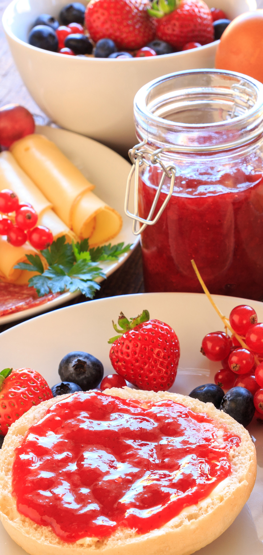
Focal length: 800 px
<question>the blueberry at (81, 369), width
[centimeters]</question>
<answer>1.8 centimeters</answer>
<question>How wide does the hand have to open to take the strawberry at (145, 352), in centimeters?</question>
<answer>2.7 centimeters</answer>
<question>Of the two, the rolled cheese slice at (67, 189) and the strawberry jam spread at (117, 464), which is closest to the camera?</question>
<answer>the strawberry jam spread</answer>
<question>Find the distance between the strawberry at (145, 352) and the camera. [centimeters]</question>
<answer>30.1 centimeters</answer>
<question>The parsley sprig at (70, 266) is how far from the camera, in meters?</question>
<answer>0.360 meters</answer>
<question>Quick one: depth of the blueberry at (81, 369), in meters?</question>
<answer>0.307 meters</answer>
